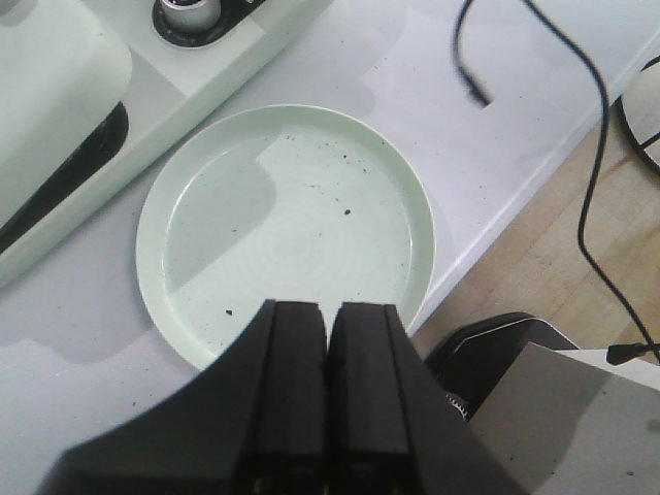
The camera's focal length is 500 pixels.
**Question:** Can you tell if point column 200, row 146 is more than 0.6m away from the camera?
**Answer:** no

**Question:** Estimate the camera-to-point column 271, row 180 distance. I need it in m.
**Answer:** 0.340

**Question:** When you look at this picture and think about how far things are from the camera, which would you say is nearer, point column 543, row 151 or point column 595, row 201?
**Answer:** point column 543, row 151

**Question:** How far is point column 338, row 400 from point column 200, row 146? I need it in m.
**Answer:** 0.279

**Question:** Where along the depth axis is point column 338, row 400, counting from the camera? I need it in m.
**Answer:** 0.079

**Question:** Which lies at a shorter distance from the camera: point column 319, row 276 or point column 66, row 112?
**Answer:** point column 66, row 112

